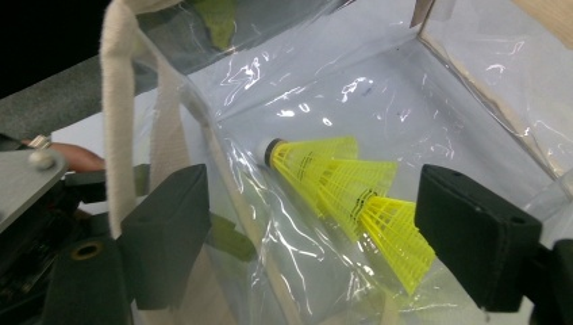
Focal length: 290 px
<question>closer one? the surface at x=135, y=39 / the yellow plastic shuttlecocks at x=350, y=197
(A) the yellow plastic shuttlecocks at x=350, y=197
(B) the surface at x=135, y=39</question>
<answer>B</answer>
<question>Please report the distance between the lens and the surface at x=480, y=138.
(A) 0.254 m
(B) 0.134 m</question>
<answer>A</answer>
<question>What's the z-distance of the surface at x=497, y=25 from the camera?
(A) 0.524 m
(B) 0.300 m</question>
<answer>B</answer>
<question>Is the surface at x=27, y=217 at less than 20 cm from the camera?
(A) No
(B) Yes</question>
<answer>B</answer>
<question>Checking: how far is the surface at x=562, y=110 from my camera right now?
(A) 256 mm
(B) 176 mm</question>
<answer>A</answer>
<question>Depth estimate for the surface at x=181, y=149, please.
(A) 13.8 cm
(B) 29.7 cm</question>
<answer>A</answer>
